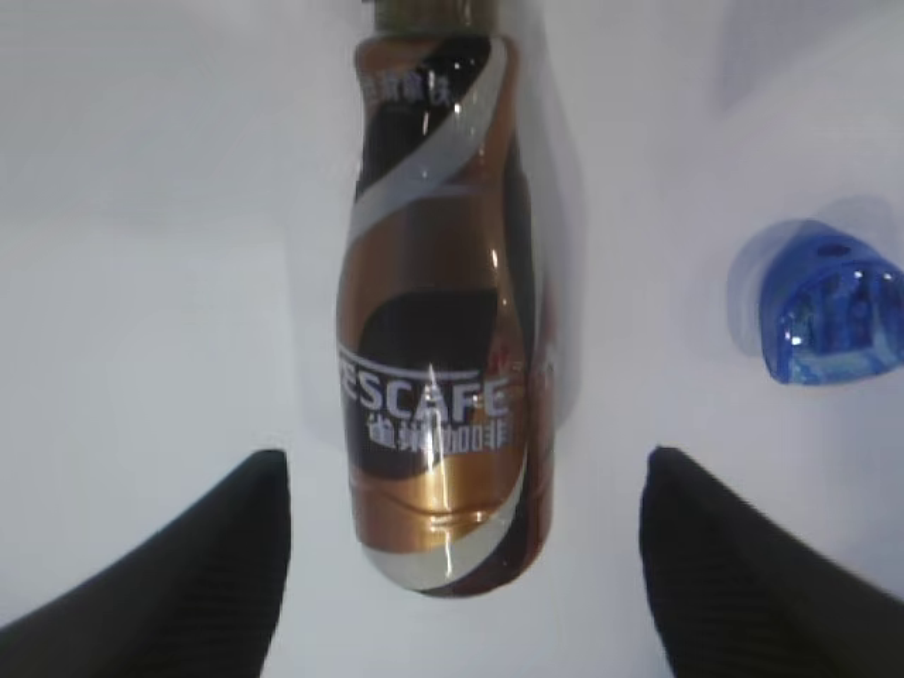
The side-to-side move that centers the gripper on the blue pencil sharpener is 0.096 m to the right.
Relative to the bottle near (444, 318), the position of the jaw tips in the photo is lower.
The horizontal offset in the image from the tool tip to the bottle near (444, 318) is 0.005 m to the left.
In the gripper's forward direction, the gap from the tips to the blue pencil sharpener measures 0.072 m.
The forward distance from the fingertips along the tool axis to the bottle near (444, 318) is 0.043 m.
